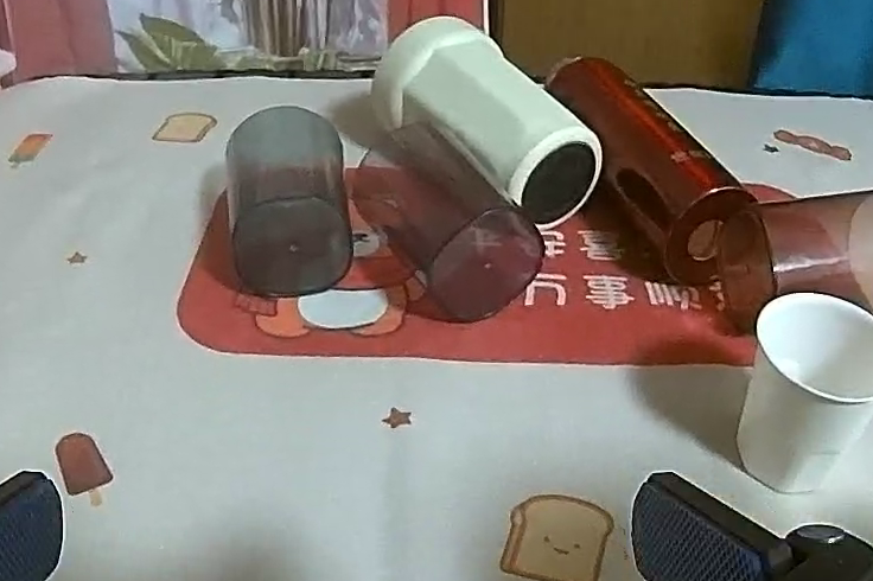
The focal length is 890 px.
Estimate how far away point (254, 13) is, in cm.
84.4
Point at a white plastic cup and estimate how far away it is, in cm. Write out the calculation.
Location: (447, 75)
Opposite edges: (387, 50), (596, 183)
Size in the image = √((596 - 387)² + (183 - 50)²) = 248 px
Actual size ≈ 14.9 cm
Distance = focal length × actual size / size in the image = 890 × 14.9 / 248 = 53.5 cm
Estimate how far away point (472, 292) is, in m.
0.423
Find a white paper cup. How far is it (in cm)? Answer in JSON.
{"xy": [829, 364], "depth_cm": 33.6}
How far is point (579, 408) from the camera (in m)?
0.383
